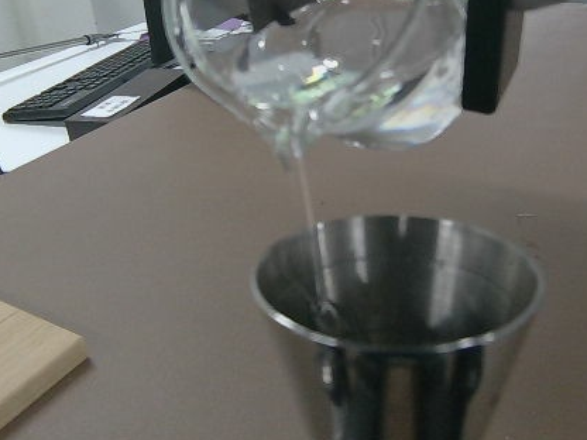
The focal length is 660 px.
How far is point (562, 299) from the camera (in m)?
0.439
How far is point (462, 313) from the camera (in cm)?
12.4
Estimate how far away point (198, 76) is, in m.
0.119
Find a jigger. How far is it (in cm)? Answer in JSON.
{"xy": [398, 358], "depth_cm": 9.0}
